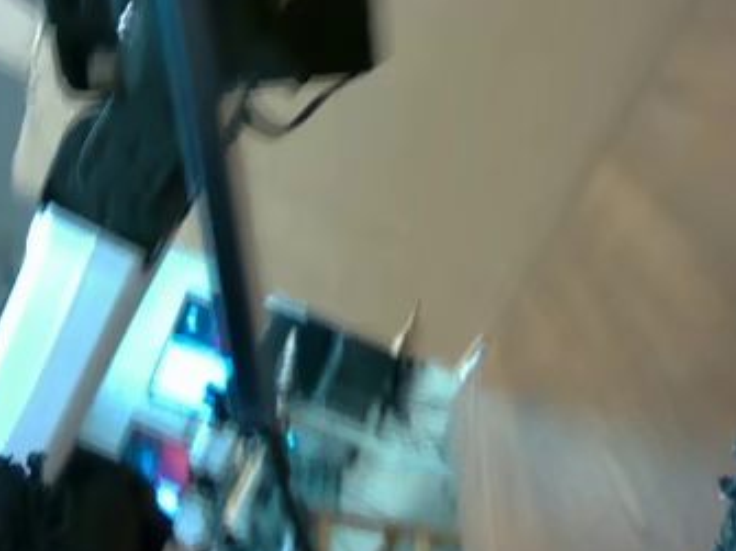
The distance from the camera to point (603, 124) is 85.7 centimetres.
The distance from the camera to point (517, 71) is 83.9 centimetres.
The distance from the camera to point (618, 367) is 64.3 centimetres.
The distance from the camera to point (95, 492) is 42.4 centimetres.
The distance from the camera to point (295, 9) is 20.3 centimetres.
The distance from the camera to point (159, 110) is 27.6 centimetres.
